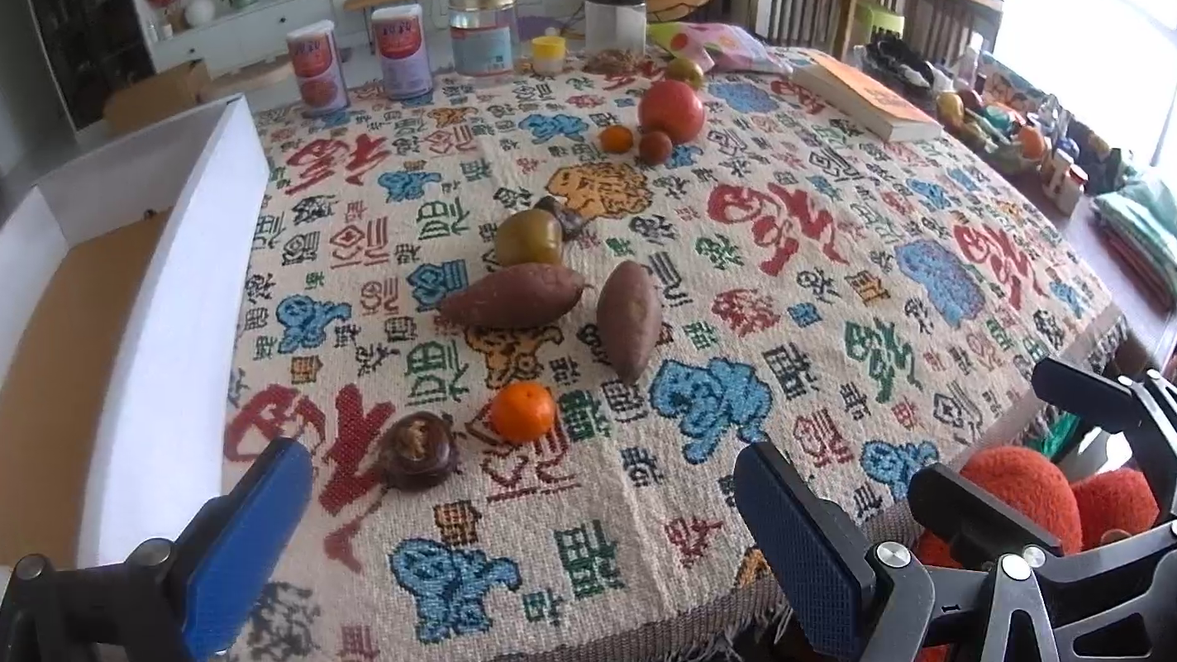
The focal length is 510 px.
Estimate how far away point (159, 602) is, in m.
0.05
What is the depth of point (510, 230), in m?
0.34
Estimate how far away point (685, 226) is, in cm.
39.2
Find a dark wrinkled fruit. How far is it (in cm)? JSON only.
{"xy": [421, 452], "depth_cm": 24.5}
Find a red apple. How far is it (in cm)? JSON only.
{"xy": [671, 109], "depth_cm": 45.2}
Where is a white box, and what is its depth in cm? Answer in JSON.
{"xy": [138, 322], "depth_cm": 21.2}
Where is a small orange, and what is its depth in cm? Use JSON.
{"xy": [522, 411], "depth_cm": 25.8}
